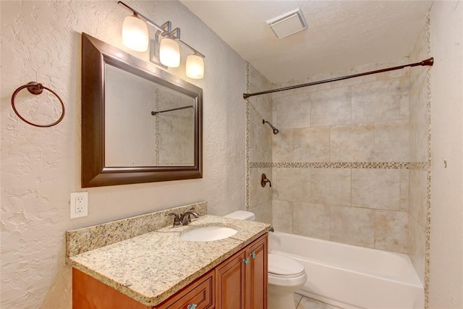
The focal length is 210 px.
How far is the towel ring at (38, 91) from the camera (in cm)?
84.3
